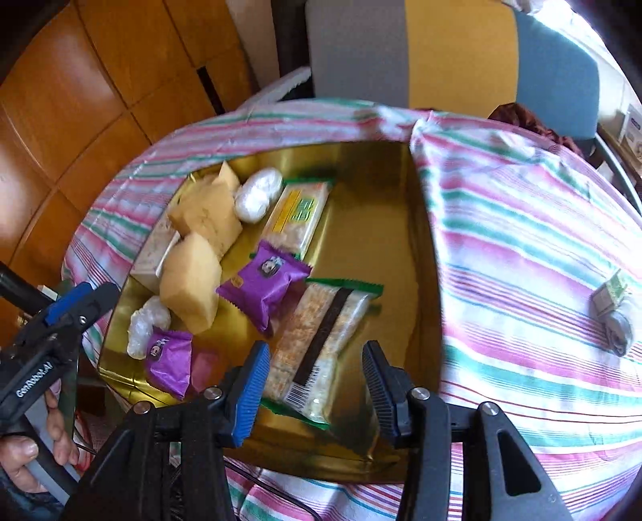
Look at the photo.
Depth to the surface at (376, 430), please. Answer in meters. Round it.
0.14
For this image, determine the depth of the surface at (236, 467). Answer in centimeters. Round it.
14
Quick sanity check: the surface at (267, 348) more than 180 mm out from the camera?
no
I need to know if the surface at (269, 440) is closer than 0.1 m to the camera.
no
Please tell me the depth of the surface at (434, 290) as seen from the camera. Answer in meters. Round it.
0.14
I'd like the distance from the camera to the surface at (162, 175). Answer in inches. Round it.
17
